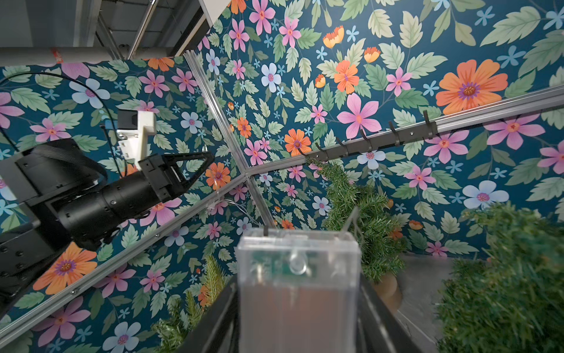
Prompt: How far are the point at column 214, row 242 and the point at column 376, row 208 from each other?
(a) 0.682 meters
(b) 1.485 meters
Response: (a) 0.682 meters

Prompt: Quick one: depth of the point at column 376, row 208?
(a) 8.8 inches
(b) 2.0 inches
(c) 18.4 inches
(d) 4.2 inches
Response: (c) 18.4 inches

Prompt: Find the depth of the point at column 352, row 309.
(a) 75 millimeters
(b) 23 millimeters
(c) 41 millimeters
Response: (a) 75 millimeters

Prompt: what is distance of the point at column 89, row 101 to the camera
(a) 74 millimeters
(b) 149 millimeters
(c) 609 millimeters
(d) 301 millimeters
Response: (c) 609 millimeters

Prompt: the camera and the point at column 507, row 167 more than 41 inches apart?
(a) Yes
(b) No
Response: (b) No

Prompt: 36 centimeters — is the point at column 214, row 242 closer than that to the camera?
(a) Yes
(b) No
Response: (b) No

